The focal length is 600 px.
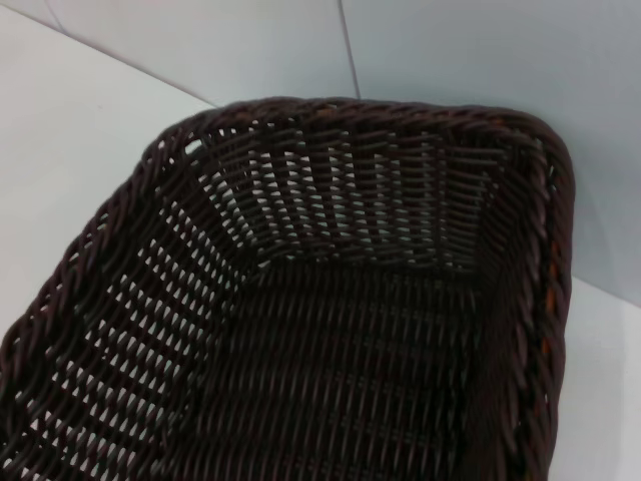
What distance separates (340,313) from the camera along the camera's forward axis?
36.1 cm

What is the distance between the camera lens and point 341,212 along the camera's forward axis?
0.346m

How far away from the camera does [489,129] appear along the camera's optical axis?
26.1 centimetres

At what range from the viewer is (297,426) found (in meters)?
0.324

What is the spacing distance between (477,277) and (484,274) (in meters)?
0.010

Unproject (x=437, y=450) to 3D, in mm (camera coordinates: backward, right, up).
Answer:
(-303, 54, -104)

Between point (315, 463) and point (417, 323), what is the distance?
94mm

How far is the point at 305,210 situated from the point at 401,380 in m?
0.110

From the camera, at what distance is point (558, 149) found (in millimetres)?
252

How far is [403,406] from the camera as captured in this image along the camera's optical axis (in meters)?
0.321

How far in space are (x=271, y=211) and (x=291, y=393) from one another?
0.105 meters

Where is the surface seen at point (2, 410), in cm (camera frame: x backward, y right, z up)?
(-25.8, -13.7, -7.1)

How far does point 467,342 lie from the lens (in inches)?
13.03

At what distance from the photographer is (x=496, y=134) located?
0.854ft

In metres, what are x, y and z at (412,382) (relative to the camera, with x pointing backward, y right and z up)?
(-0.327, 0.046, -0.076)

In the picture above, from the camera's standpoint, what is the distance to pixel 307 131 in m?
0.303
